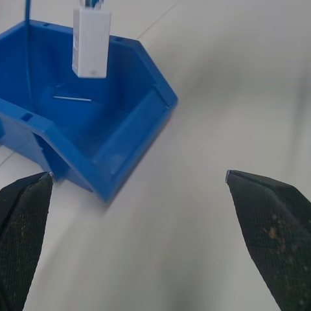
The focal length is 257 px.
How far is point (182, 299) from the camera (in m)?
0.16
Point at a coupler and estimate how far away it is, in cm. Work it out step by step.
Pixel: (91, 39)
Edge pixels: (73, 38), (109, 39)
Span in the image = sqrt((109 - 73)^2 + (39 - 38)^2) = 36 px
Real span ≈ 2.6 cm
Distance from the camera = focal length * real span / span in the image = 257 * 2.6 / 36 = 18.6 cm
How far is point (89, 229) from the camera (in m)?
0.20
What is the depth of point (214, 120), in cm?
26.2
